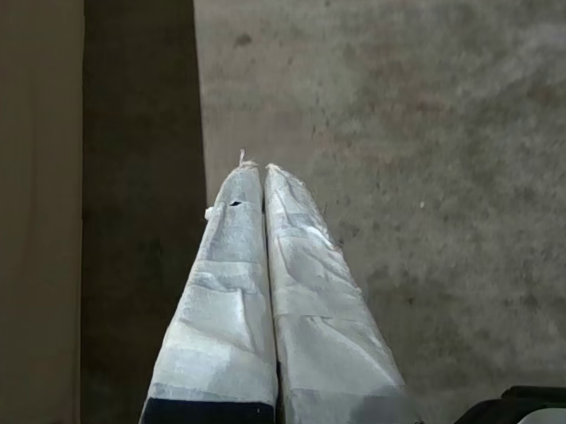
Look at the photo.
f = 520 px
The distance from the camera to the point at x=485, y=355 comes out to 26.5 inches.
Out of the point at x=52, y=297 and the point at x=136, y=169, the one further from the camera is the point at x=136, y=169.
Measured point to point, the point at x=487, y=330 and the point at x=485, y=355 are 1.2 inches apart.
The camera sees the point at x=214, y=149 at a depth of 27.9 inches.
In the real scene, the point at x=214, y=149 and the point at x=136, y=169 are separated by 4.4 inches, point to point.
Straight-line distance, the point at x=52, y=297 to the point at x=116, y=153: 13.8 inches.
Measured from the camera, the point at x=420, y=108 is 29.6 inches away.
